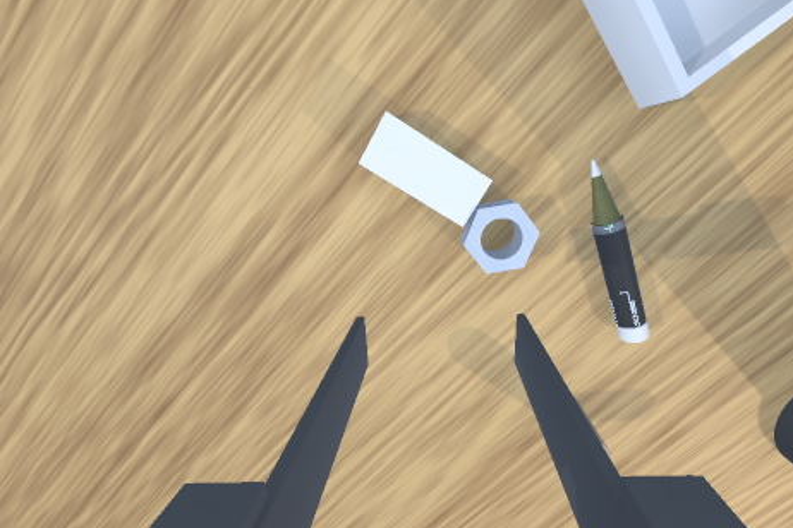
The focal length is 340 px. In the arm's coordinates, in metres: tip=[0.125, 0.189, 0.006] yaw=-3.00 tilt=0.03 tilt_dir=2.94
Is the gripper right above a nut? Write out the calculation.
Nut: pixel (517, 244)
Spot straight below the gripper: (435, 265)
Offset right in the picture ~ 0.050 m
Offset up in the picture ~ 0.016 m
Picture right, in the arm's axes = (cos(yaw), sin(yaw)) = (cos(-3.00), sin(-3.00)) = (-0.990, -0.141)
Picture up, in the arm's axes = (-sin(yaw), cos(yaw)) = (0.141, -0.990)
Move = offset right * picture right + offset up * picture up = 0.050 * (-0.990, -0.141) + 0.016 * (0.141, -0.990) = (-0.047, -0.023) m
Goal = tip + move = (0.125, 0.189) + (-0.047, -0.023) = (0.078, 0.166) m
Length of the move = sqrt((-0.047)**2 + (-0.023)**2) = 0.052 m
Lined up (within 0.02 m)? 0.052 >= 0.02, so no
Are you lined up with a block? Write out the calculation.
Block: pixel (424, 170)
Spot straight below the gripper: (435, 265)
Offset right in the picture ~ -0.005 m
Offset up in the picture ~ 0.060 m
Picture right, in the arm's axes = (cos(yaw), sin(yaw)) = (cos(-3.00), sin(-3.00)) = (-0.990, -0.141)
Picture up, in the arm's axes = (-sin(yaw), cos(yaw)) = (0.141, -0.990)
Move = offset right * picture right + offset up * picture up = -0.005 * (-0.990, -0.141) + 0.060 * (0.141, -0.990) = (0.013, -0.059) m
Goal = tip + move = (0.125, 0.189) + (0.013, -0.059) = (0.138, 0.130) m
Length of the move = sqrt(0.013**2 + (-0.059)**2) = 0.060 m
Lined up (within 0.02 m)? 0.060 >= 0.02, so no
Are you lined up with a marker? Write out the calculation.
Marker: pixel (617, 263)
Spot straight below the gripper: (435, 265)
Offset right in the picture ~ 0.110 m
Offset up in the picture ~ 0.005 m
Picture right, in the arm's axes = (cos(yaw), sin(yaw)) = (cos(-3.00), sin(-3.00)) = (-0.990, -0.141)
Picture up, in the arm's axes = (-sin(yaw), cos(yaw)) = (0.141, -0.990)
Move = offset right * picture right + offset up * picture up = 0.110 * (-0.990, -0.141) + 0.005 * (0.141, -0.990) = (-0.108, -0.020) m
Goal = tip + move = (0.125, 0.189) + (-0.108, -0.020) = (0.017, 0.169) m
Length of the move = sqrt((-0.108)**2 + (-0.020)**2) = 0.110 m
Lined up (within 0.02 m)? 0.110 >= 0.02, so no
